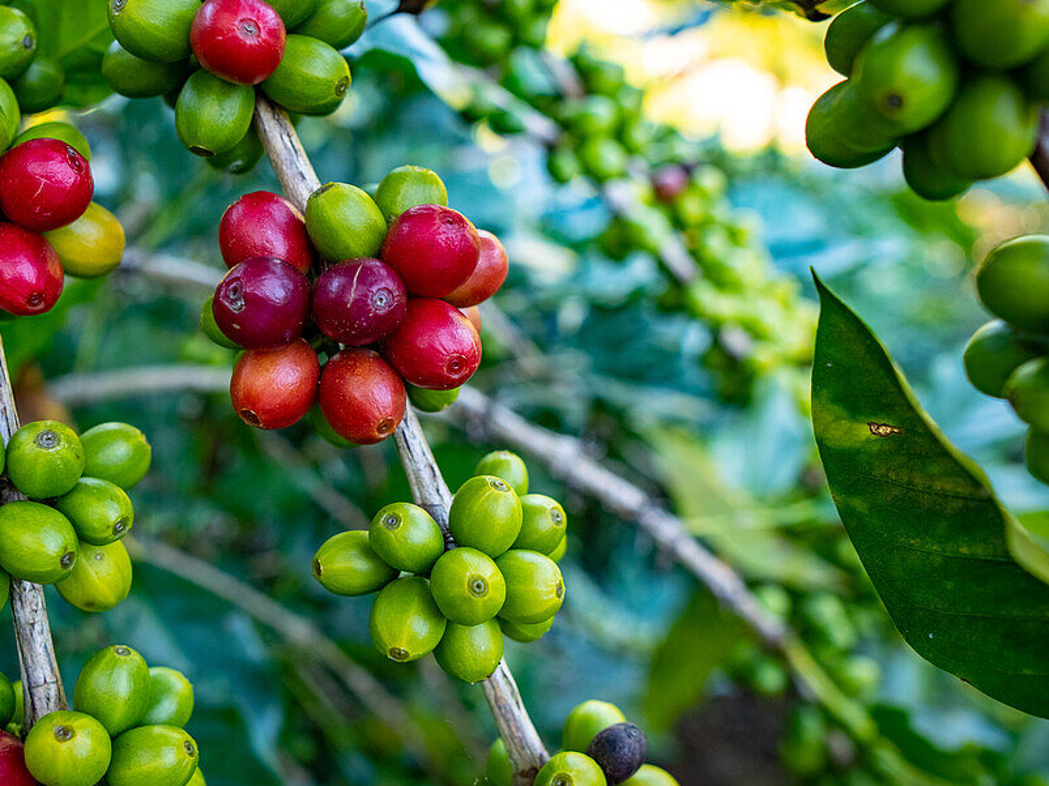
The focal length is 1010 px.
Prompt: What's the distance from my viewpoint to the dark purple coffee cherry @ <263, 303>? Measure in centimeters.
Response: Approx. 13.9 centimeters

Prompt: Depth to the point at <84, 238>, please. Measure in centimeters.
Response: Approx. 16.7 centimeters

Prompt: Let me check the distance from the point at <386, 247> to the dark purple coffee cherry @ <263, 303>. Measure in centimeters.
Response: Approx. 2.1 centimeters

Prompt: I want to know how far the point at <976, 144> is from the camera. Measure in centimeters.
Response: Approx. 11.8 centimeters

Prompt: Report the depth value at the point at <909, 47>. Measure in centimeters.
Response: Approx. 11.8 centimeters

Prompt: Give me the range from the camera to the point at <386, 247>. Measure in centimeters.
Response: Approx. 14.8 centimeters

